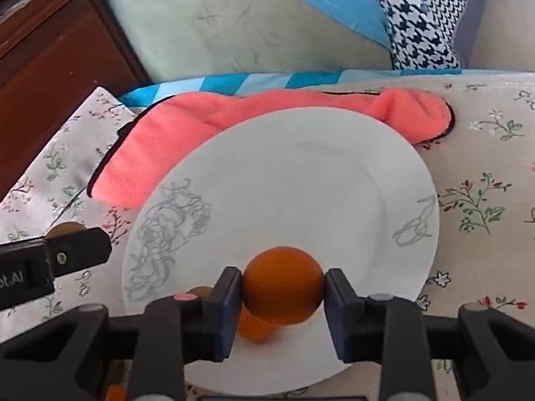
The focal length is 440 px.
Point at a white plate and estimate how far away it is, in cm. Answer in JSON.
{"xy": [327, 182], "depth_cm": 28.2}
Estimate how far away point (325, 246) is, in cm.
25.2
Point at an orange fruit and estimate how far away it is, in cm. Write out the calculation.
Location: (281, 282)
Edge pixels: (283, 246), (283, 325)
Size in the image = 325 − 246 = 79 px
Real size ≈ 2.6 cm
Depth = focal length × real size / size in the image = 440 × 2.6 / 79 = 14.5 cm
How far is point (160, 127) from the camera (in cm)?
36.5
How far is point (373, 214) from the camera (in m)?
0.251
